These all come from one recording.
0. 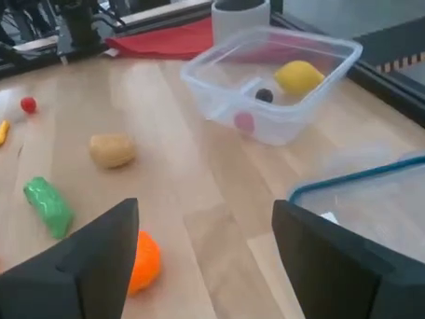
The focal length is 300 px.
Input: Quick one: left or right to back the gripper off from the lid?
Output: left
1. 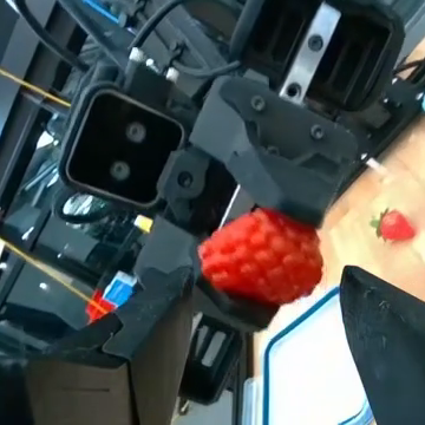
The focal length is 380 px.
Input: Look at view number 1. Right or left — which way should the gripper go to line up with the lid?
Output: right
